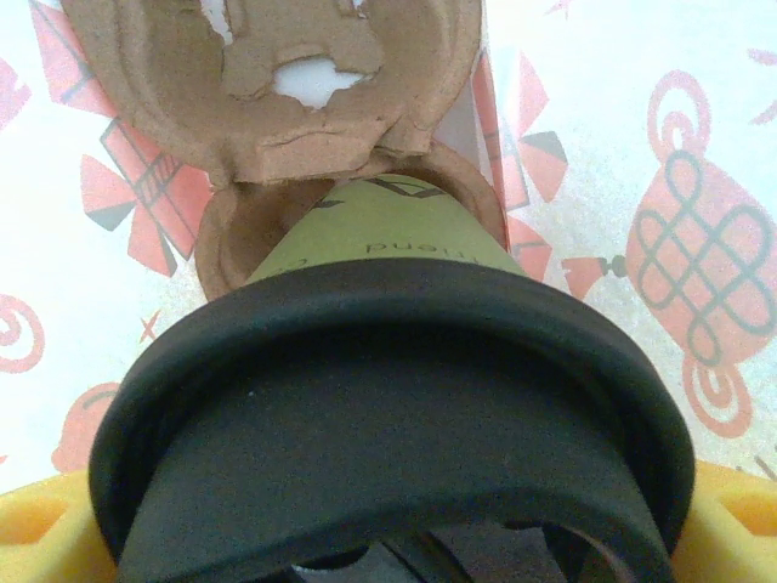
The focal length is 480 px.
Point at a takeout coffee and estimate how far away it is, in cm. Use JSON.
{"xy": [389, 364], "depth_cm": 5.8}
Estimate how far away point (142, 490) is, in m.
0.07
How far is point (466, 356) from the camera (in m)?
0.06
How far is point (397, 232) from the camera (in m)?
0.09
